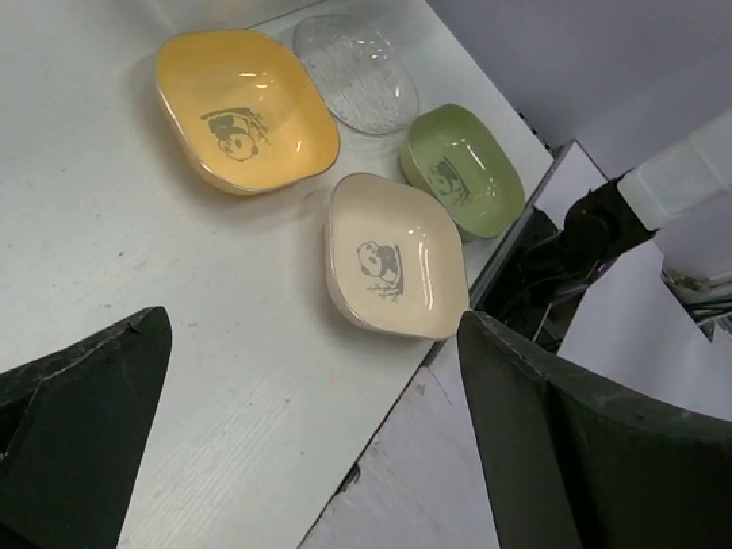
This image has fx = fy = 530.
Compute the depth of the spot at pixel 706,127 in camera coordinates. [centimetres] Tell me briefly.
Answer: Roughly 43.6 cm.
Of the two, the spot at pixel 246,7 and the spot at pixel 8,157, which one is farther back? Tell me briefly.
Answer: The spot at pixel 246,7, it's more distant.
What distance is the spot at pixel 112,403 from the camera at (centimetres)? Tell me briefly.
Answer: Looks like 11.1 cm.
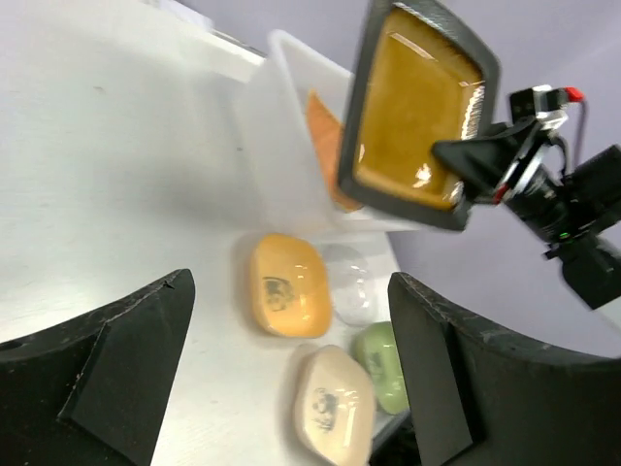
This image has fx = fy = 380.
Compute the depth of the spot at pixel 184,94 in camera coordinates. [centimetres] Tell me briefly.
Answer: Roughly 53.4 cm.
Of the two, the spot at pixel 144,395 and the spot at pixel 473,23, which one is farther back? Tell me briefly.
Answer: The spot at pixel 473,23, it's more distant.
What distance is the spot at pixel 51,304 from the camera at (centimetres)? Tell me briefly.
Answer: Looks like 32.6 cm.
